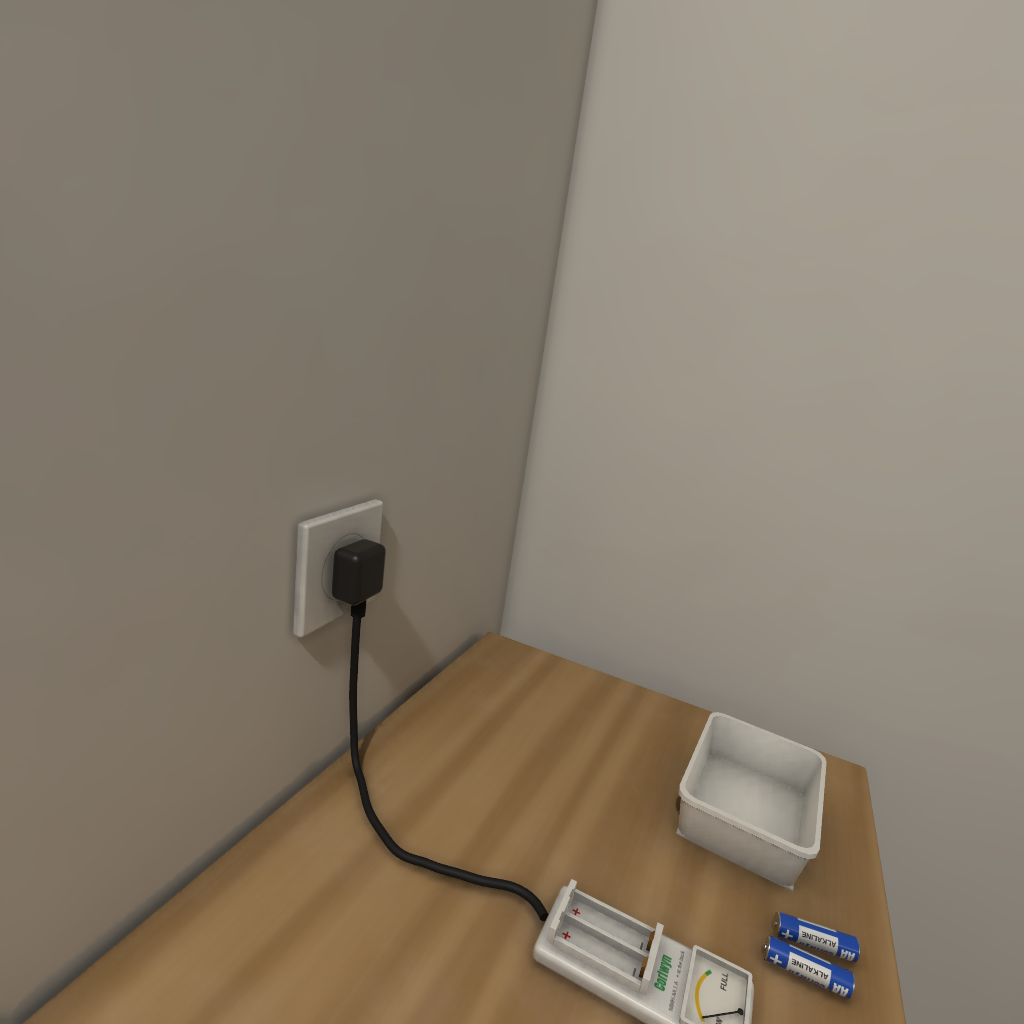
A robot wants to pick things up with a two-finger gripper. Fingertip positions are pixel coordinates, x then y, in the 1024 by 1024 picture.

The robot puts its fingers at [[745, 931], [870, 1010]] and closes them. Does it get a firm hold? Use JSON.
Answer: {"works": true}

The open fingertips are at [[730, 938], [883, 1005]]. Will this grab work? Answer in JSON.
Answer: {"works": true}

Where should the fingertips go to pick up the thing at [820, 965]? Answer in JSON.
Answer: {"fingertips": [[750, 950], [860, 995]]}

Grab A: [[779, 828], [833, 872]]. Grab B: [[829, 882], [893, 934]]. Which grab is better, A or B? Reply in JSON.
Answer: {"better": "A", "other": "misses"}

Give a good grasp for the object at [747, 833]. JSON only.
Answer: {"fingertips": [[786, 819], [827, 837]]}

